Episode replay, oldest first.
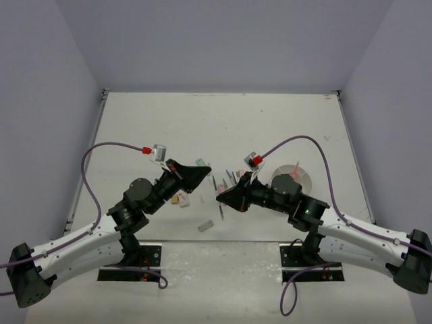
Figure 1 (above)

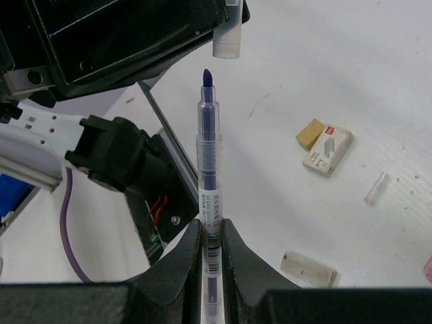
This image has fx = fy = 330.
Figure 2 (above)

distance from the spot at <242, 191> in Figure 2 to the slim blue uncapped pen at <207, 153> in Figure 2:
0.306 metres
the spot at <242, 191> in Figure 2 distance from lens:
0.425 metres
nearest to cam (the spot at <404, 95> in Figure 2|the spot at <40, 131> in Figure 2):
the spot at <404, 95> in Figure 2
